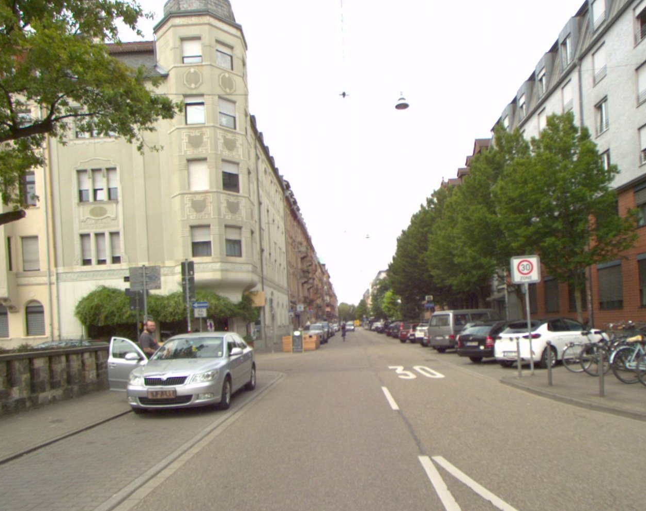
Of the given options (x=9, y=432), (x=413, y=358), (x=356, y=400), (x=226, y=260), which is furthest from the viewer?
(x=226, y=260)

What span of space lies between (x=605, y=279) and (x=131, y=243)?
2616 cm

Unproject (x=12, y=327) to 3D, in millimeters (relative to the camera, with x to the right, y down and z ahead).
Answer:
(-17473, 4201, 27145)

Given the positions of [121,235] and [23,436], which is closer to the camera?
[23,436]

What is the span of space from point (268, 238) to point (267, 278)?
3.94 metres

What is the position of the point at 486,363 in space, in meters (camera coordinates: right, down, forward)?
(5.73, 3.79, 15.83)

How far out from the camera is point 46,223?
27813 millimetres

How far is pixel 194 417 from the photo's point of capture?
8561mm

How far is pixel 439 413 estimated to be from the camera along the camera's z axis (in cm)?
779

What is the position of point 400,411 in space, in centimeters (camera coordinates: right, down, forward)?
(141, 282, 815)

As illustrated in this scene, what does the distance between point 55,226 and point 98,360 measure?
2006cm

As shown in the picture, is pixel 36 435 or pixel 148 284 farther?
pixel 148 284

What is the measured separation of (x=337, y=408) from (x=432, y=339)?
14042 mm

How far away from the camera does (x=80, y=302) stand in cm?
2665

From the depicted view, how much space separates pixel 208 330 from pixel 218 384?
1885cm

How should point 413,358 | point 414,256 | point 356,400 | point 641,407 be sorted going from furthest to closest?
point 414,256 → point 413,358 → point 356,400 → point 641,407

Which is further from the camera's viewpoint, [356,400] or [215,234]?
[215,234]

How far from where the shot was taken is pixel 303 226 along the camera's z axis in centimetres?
6910

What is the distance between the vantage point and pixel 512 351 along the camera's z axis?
42.8 ft

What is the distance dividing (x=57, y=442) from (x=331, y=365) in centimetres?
1190

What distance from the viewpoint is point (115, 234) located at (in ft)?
91.0

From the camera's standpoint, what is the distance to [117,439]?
7046 millimetres

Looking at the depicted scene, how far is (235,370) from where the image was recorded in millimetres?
9167
